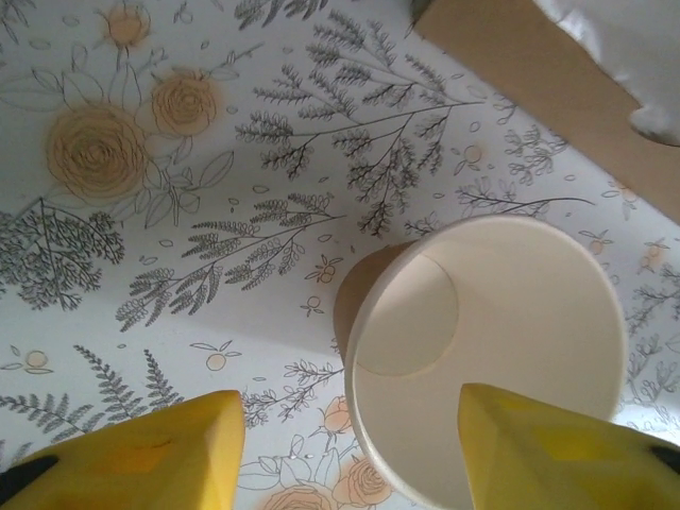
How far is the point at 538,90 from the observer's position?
0.191 metres

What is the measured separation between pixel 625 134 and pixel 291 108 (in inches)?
6.01

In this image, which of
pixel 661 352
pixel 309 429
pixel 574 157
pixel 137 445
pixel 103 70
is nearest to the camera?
pixel 137 445

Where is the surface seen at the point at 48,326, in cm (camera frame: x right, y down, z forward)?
(-12.6, 3.0, 17.4)

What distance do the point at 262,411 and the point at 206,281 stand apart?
2.65 inches

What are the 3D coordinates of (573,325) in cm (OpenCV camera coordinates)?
(7.8, 2.4, 14.0)

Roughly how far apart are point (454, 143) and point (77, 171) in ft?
0.567

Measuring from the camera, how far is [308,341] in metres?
0.198

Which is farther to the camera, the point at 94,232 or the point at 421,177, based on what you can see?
the point at 421,177

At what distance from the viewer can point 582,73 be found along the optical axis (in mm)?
166

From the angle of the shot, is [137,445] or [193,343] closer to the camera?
[137,445]

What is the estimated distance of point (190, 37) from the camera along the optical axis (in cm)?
17.9

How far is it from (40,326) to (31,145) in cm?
7.6

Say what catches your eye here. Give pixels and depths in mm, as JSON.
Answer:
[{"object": "cup", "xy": [499, 340], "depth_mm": 181}]

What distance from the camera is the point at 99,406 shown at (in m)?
0.180

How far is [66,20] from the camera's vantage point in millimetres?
169

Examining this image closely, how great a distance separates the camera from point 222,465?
7.9 cm

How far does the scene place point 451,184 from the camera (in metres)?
0.208
